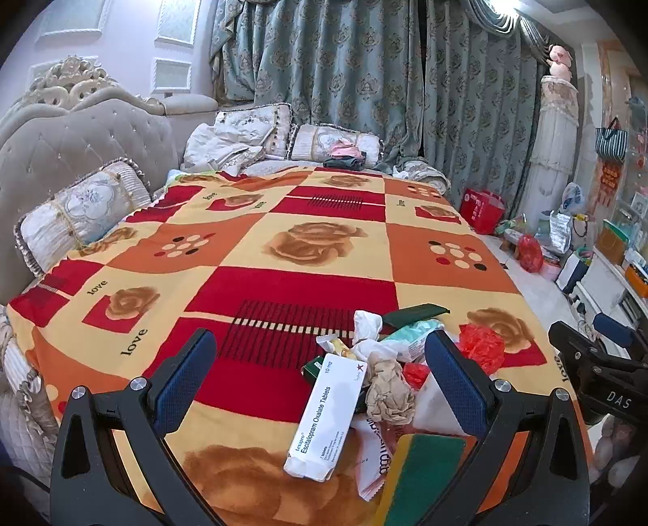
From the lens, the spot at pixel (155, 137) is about 1048 mm away.
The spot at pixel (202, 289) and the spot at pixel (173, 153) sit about 1365 mm from each other.
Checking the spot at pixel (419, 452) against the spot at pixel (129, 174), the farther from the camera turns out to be the spot at pixel (129, 174).
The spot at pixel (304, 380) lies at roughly 257 mm from the camera.
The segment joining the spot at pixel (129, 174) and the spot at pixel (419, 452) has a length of 1206 mm.
